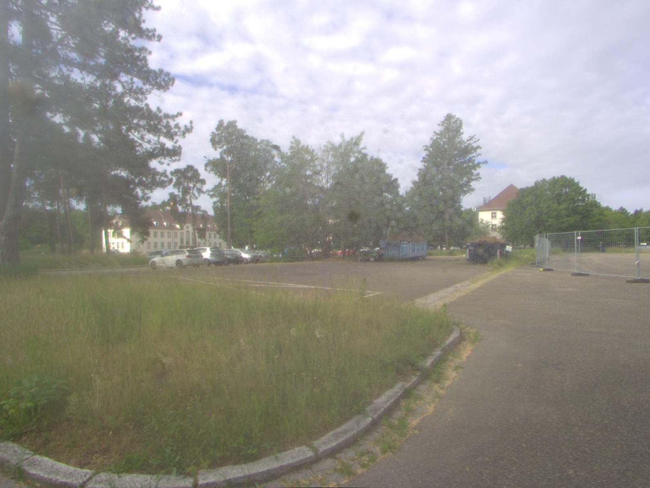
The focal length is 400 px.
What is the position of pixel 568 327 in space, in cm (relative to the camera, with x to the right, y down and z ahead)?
(448, 148, 738)

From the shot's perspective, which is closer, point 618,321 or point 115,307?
point 115,307

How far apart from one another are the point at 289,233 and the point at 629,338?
27.8 meters

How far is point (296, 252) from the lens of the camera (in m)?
33.3

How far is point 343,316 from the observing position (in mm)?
6295

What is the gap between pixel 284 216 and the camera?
32658 millimetres

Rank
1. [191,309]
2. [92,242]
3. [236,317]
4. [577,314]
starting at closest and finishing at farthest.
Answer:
1. [236,317]
2. [191,309]
3. [577,314]
4. [92,242]

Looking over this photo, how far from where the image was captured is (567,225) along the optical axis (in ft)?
264

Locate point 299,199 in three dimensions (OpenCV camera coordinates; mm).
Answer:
(-2257, -3750, 34897)

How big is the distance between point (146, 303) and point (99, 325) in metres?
1.09

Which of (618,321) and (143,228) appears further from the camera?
(143,228)

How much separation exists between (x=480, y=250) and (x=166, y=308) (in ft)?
89.9

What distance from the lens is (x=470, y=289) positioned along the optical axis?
47.1ft

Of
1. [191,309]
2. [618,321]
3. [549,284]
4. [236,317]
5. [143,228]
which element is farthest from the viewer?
[143,228]

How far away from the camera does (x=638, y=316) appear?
327 inches

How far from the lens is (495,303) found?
10.5 m

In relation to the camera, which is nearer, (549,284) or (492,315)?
(492,315)

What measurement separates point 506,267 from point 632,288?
495 inches

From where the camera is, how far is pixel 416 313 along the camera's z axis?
280 inches

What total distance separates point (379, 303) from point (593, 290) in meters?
9.45

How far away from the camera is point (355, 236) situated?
31.6 meters

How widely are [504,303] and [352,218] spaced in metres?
20.7

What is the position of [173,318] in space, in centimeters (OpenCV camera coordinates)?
(-222, 105, 582)
